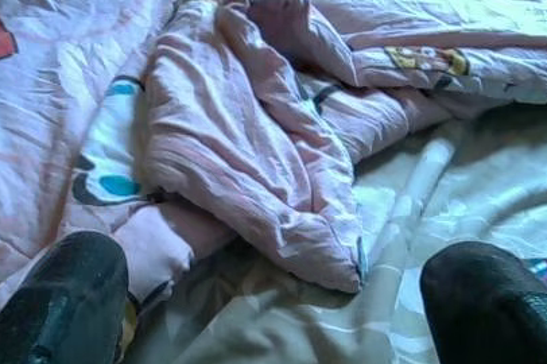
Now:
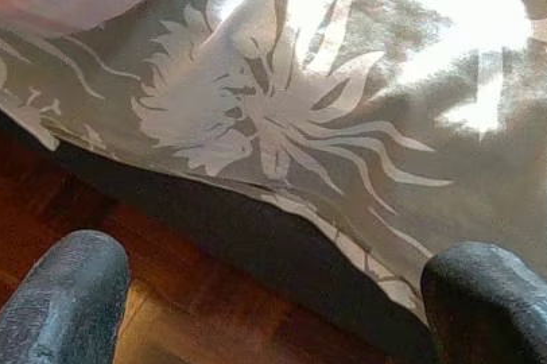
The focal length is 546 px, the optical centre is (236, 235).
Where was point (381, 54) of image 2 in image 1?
out of view
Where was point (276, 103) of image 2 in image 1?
out of view
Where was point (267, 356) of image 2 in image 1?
out of view
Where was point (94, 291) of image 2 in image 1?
on the gripper
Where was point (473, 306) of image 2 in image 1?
on the gripper
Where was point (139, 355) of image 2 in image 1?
out of view
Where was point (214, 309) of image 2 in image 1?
out of view
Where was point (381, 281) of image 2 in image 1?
out of view
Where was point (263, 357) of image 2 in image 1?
out of view
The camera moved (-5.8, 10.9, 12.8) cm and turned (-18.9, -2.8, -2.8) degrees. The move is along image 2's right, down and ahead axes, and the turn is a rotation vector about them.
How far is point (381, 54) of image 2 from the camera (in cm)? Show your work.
Same point in image 1: out of view, so can't triangulate
Estimated depth: about 25.5 cm
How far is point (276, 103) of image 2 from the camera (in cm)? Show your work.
Same point in image 1: out of view, so can't triangulate
Estimated depth: about 29.4 cm
